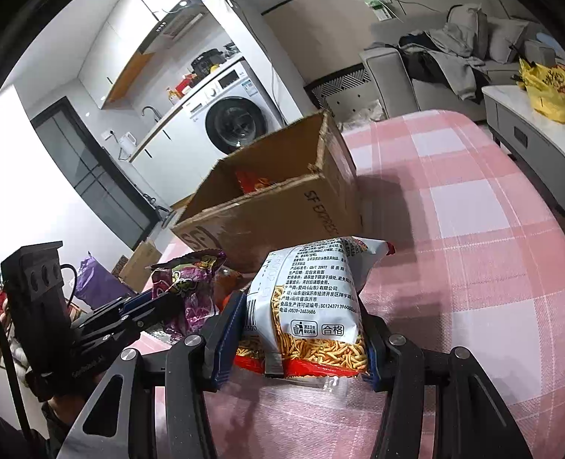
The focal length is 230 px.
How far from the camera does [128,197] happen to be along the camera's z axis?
7.784 feet

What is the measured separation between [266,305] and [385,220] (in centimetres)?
19.5

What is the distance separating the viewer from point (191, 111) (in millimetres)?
1617

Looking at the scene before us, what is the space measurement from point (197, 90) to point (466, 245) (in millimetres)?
1948

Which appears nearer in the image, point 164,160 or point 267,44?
point 267,44

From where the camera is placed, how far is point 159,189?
2.546 meters

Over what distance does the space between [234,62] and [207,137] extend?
740mm

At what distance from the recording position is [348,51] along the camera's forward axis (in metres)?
1.400

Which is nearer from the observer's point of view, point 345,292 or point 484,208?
point 345,292

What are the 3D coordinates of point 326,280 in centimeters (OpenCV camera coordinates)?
(1.8, 2.1, 8.9)

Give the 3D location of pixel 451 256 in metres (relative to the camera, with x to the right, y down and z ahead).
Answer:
(0.151, 0.022, 0.164)

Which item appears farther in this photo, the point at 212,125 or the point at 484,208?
the point at 212,125

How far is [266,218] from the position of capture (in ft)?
0.680

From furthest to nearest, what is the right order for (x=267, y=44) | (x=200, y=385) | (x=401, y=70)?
(x=267, y=44), (x=401, y=70), (x=200, y=385)

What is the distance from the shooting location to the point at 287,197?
0.598 ft

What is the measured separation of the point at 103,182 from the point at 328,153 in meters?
2.972

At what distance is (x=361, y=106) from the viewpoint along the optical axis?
172.0 cm

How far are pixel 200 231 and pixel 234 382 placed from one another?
16.8cm

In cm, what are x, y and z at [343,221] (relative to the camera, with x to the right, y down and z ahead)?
(5.1, -0.7, 18.8)

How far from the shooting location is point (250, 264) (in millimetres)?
276

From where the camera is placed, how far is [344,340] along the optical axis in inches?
2.99

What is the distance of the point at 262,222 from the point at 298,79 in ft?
6.180

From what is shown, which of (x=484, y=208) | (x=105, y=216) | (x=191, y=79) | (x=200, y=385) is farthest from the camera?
(x=105, y=216)
